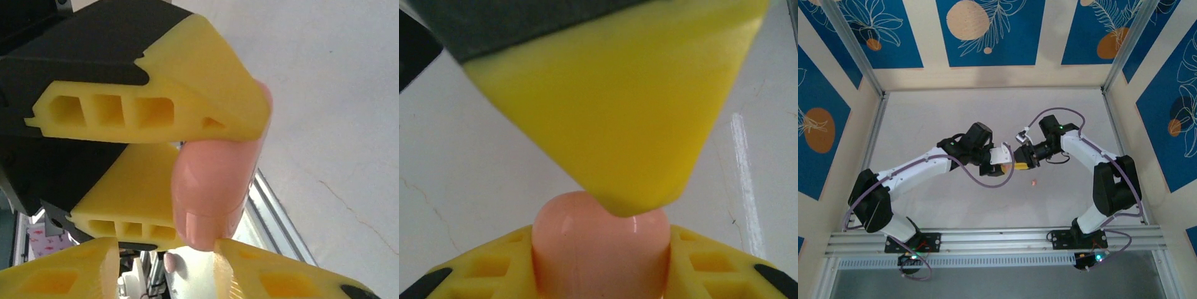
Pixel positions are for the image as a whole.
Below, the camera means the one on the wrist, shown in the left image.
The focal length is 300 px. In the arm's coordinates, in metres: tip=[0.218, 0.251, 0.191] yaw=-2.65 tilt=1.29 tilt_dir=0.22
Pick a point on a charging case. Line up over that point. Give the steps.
Charging case: at (214, 189)
Going straight down, the gripper lands at: (185, 248)
Error right in the image ≈ 0.011 m
Error up in the image ≈ 0.023 m
Image right, in the arm's axes = (cos(yaw), sin(yaw)) = (cos(-2.65), sin(-2.65)) = (-0.882, -0.472)
Image up, in the arm's axes = (-sin(yaw), cos(yaw)) = (0.472, -0.882)
Move = error right · image right + error up · image up = 0.011 · (-0.882, -0.472) + 0.023 · (0.472, -0.882) = (0.001, -0.025) m
New position = tip + move = (0.218, 0.251) + (0.001, -0.025) = (0.219, 0.226) m
Distance to move = √(0.001² + (-0.025)²) = 0.025 m
Already lined up (within 0.02 m)? 0.025 ≥ 0.02, so no
